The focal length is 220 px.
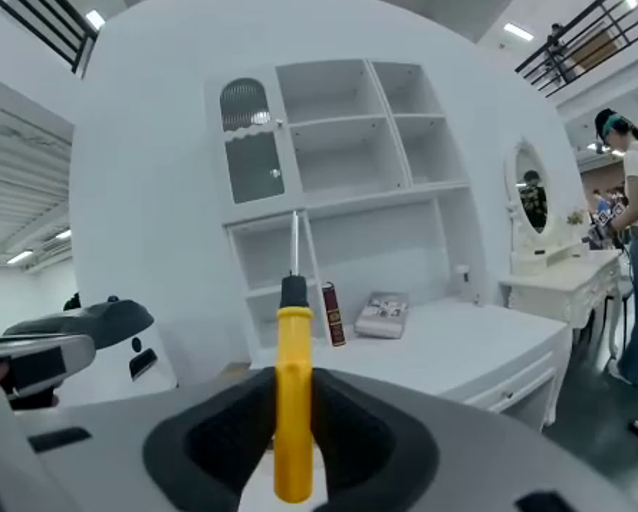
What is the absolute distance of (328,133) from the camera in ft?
2.768

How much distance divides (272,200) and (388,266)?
0.636m

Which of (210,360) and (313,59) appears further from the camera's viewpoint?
(210,360)

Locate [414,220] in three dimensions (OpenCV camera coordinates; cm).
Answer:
(48.0, -17.6, 105.3)

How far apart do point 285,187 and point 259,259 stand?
38.4cm

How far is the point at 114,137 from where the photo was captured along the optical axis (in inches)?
34.71

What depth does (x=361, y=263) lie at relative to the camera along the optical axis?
3.355ft

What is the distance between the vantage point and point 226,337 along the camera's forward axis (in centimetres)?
96.7

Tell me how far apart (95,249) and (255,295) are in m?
1.077

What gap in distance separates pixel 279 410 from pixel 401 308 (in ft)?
2.766

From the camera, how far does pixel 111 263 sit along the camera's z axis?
891 millimetres

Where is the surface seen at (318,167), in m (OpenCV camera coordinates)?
(0.002, -0.422, 0.998)

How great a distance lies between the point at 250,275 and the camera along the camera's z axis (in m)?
0.960

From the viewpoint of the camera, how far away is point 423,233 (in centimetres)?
105.7

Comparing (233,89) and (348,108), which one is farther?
(348,108)

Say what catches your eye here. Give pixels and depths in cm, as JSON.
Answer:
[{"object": "white table", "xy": [461, 341], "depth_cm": 60.5}]

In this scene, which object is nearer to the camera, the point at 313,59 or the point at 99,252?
the point at 313,59

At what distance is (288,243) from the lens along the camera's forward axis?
3.214 feet
